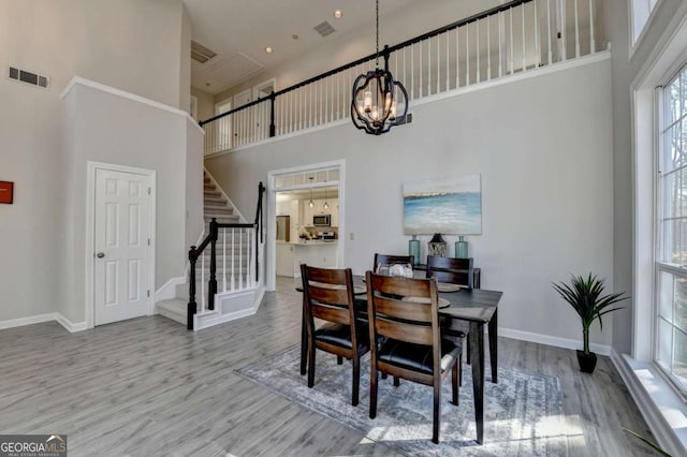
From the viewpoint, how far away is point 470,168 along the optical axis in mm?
3904

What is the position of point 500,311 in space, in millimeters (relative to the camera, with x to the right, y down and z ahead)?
(1940, 1026, 3715)

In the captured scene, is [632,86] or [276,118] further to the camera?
[276,118]

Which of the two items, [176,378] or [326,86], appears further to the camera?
[326,86]

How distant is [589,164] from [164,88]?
6.54 metres

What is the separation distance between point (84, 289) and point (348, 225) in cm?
367

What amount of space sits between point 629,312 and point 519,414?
1545 mm

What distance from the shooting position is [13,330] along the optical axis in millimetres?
3770

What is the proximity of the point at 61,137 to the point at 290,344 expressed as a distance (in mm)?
4355

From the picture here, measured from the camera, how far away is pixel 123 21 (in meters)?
4.98

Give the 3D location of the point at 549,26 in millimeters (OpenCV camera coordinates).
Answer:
(2502, -2463, 3666)

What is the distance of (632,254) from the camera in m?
2.53

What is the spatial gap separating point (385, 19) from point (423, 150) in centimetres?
359

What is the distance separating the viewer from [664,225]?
228 centimetres

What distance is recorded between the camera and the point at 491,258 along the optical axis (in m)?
3.76

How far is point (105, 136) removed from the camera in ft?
13.4

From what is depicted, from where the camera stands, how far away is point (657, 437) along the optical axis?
5.90 ft

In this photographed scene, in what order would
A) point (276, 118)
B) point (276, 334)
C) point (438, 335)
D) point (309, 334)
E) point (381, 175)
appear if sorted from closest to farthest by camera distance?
point (438, 335) → point (309, 334) → point (276, 334) → point (381, 175) → point (276, 118)

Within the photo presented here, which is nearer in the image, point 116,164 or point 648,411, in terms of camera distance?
point 648,411

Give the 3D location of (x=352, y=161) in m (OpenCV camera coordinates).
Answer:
(0.15, -1.10, 4.94)

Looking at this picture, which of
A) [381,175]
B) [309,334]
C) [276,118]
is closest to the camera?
[309,334]

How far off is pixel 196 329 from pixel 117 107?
326 cm

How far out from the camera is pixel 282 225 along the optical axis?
10.9 m
